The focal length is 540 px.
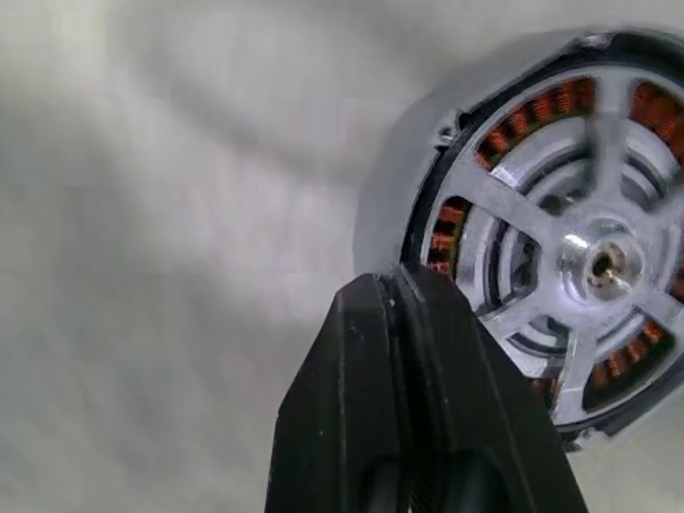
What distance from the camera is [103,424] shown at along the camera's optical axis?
0.137 meters

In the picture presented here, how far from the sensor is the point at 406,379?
0.070 meters

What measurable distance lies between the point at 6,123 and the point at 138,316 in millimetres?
53

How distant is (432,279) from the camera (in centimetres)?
8.6

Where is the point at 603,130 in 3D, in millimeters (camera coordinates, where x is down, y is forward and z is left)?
(-26, 111, -54)

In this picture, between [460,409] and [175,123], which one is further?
[175,123]

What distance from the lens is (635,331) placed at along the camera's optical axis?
125mm

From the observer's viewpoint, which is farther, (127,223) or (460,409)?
(127,223)

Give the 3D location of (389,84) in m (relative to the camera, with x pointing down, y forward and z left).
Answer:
(-0.042, 0.131, -0.012)

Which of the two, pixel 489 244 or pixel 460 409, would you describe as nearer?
pixel 460 409

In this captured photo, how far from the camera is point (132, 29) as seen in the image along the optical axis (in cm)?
12.0

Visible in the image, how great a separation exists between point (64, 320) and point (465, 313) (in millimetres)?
100

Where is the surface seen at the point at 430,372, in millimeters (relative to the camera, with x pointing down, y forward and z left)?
(14, 67, -11)

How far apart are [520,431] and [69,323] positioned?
11.0 cm

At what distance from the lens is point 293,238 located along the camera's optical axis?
13.5 centimetres

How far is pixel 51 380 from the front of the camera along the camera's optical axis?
0.434 feet

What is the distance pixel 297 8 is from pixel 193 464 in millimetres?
119

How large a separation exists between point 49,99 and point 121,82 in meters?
0.016

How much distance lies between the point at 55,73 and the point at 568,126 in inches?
4.41

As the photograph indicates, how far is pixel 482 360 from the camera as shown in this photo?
70mm

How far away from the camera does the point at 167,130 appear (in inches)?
4.95
